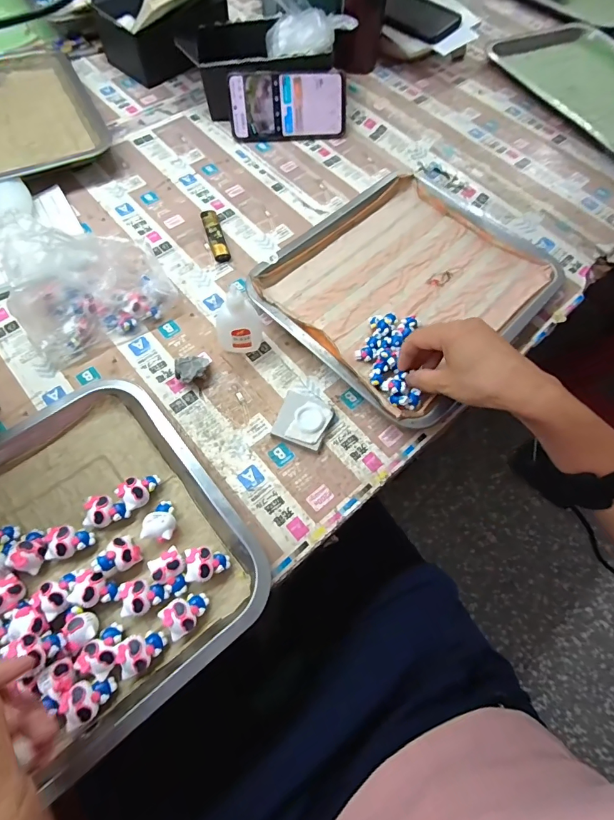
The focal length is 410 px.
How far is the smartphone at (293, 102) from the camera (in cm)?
58.7
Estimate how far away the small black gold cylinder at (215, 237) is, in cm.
50.9
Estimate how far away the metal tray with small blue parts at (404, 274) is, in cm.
49.0
